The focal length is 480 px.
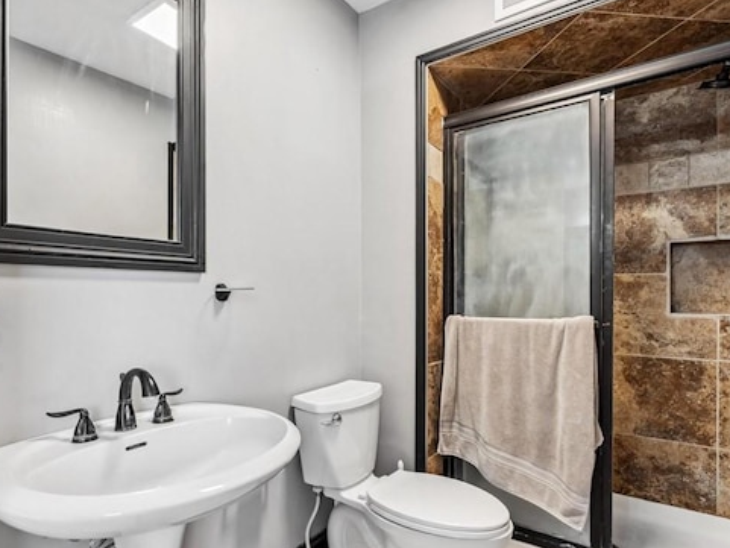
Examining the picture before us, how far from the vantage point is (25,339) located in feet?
3.26

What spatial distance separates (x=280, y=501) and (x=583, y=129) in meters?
1.78

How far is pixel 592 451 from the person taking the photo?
1.75 m

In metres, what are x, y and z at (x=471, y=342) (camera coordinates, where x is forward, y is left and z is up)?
(2.03, -0.43, -0.29)

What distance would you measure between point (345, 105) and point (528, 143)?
779 millimetres

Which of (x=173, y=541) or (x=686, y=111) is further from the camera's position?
(x=686, y=111)

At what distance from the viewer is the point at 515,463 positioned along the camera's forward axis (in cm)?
190

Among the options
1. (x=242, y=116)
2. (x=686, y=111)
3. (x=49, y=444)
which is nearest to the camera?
(x=49, y=444)

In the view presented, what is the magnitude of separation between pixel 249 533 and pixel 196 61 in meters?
1.53

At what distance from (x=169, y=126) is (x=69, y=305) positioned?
59 cm

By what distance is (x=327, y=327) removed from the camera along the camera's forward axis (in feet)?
6.46

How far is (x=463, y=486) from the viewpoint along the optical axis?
1.68 meters

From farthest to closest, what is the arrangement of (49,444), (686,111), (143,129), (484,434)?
(686,111) → (484,434) → (143,129) → (49,444)

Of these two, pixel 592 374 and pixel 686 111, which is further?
pixel 686 111

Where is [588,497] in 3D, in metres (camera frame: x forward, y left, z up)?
(1.75, -0.78, -0.79)

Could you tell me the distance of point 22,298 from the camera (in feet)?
3.26

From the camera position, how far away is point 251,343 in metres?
1.60

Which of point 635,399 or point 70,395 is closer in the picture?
point 70,395

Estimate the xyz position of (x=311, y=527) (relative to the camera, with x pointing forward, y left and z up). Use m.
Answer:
(1.86, 0.22, -1.01)

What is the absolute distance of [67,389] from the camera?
3.50ft

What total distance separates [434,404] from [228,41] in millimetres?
1596

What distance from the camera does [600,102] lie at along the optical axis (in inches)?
74.1

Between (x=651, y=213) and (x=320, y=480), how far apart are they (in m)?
2.06
